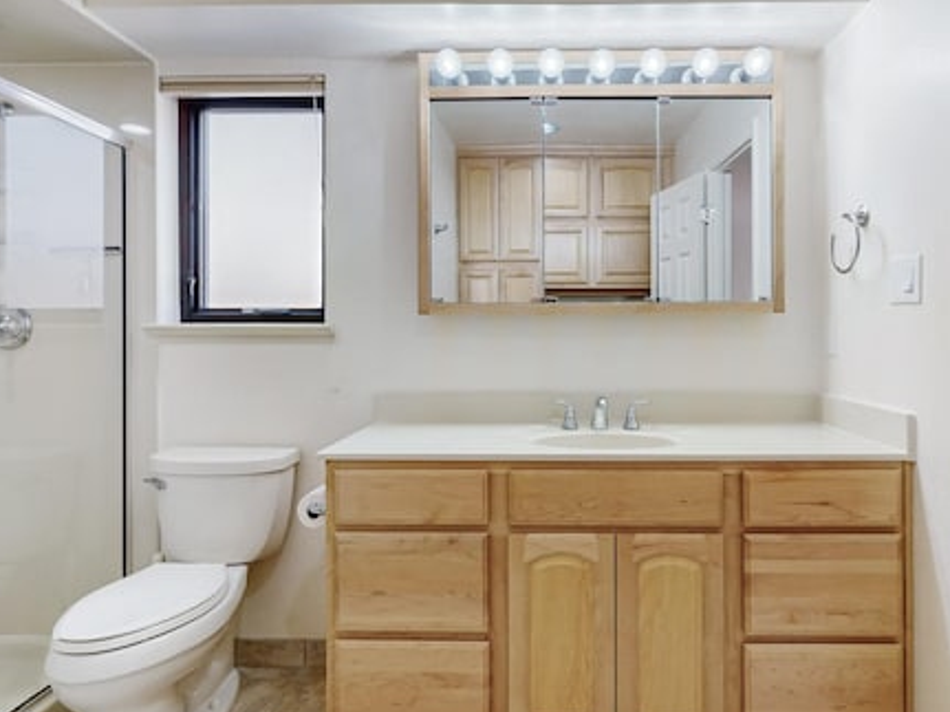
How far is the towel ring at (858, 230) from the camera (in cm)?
187.6
